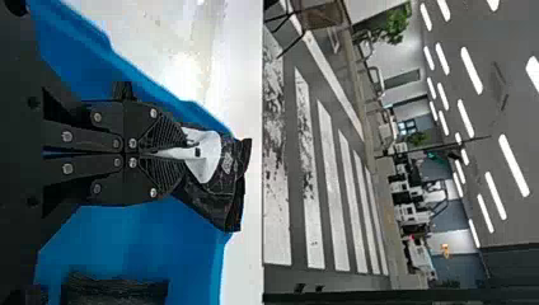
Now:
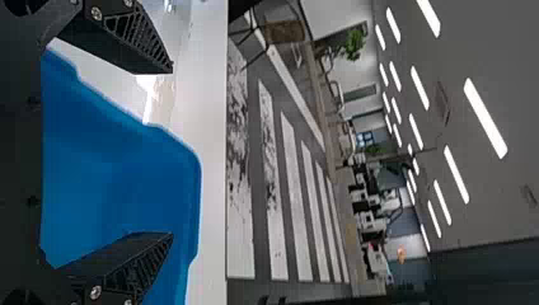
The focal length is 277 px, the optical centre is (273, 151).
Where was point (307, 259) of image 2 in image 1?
[344, 250]
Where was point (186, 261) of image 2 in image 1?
[221, 240]
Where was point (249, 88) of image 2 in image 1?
[285, 76]
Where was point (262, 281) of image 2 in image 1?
[298, 269]
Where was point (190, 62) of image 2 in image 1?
[225, 43]
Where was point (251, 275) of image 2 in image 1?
[287, 262]
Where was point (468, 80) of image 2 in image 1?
[532, 59]
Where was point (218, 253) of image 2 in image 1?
[254, 236]
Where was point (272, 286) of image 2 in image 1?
[309, 274]
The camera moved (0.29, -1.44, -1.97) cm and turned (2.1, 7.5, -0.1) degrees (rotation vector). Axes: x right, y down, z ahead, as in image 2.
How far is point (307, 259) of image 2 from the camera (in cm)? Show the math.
Match in image 1: (344, 250)
Lens distortion: small
Without the rotation = (344, 250) rotated by (-2.1, -7.5, 0.1) degrees = (307, 259)
Disparity in x = 307 - 307 = 0 px, too small to triangulate
Depth by eye ≈ 320.2 cm
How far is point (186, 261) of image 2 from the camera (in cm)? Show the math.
Match in image 1: (221, 240)
Lens distortion: small
Without the rotation = (221, 240) rotated by (-2.1, -7.5, 0.1) degrees = (181, 255)
Disparity in y = 255 - 261 = -6 px, too small to triangulate
Depth by eye ≈ 27.5 cm
